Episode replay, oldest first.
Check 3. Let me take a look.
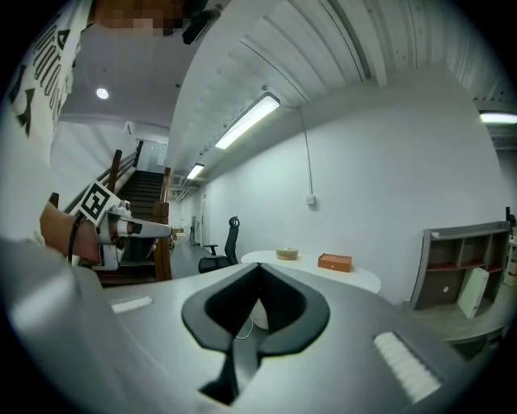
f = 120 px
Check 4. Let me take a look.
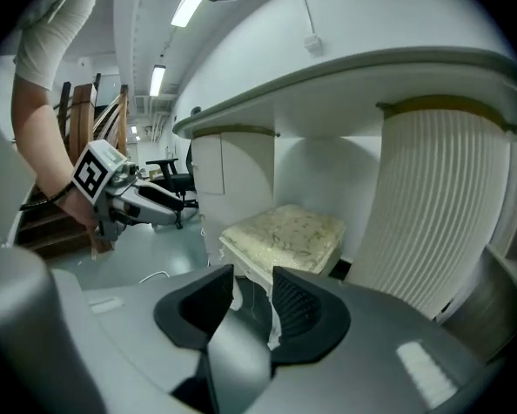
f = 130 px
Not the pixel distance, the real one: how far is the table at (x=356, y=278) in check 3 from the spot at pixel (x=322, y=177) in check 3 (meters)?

A string stretched from the table at (x=356, y=278) in check 3 to the spot at pixel (x=322, y=177) in check 3 would measure 0.94m.

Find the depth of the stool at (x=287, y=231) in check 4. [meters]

Relative to the camera, the stool at (x=287, y=231) in check 4 sits at a depth of 0.35m.

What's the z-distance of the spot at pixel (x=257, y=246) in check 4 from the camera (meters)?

The distance between the lens and the spot at pixel (x=257, y=246) in check 4 is 0.30m.

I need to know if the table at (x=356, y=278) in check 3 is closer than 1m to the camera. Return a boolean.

True

